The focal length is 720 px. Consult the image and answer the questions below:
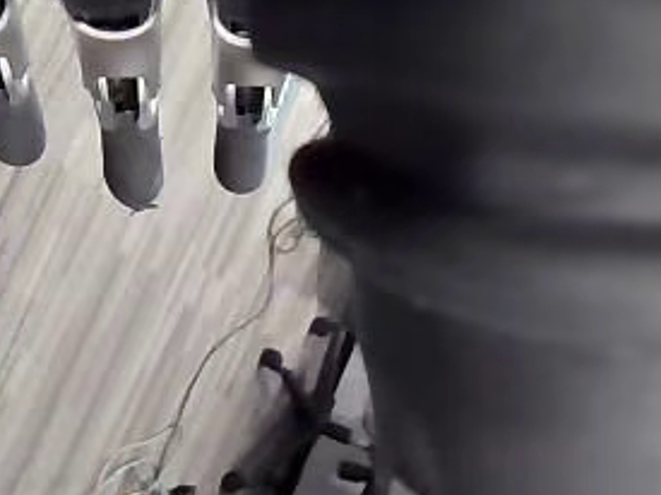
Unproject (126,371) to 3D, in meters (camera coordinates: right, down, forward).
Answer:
(-0.378, 0.229, 1.297)

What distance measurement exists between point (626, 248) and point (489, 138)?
0.01 meters

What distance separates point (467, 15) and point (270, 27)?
1.6 cm

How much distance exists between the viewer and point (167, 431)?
151.0 cm

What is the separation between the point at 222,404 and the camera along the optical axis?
1.74 metres

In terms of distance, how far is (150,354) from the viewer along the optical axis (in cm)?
135.3

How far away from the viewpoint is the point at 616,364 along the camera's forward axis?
0.217ft

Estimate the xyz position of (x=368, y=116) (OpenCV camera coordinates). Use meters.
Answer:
(0.003, -0.011, 0.064)

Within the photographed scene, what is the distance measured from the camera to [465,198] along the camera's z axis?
0.206 feet

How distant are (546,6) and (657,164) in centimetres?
1.5

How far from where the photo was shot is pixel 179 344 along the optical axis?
4.739ft

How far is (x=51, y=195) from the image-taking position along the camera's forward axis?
0.98 metres

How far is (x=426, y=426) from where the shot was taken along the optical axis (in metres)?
0.07

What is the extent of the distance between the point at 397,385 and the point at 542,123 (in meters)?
0.03

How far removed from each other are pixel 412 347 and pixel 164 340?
1365 mm

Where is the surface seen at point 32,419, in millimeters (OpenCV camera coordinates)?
(-472, 273, 1089)

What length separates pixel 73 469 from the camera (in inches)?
48.48

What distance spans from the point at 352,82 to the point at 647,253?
0.03m
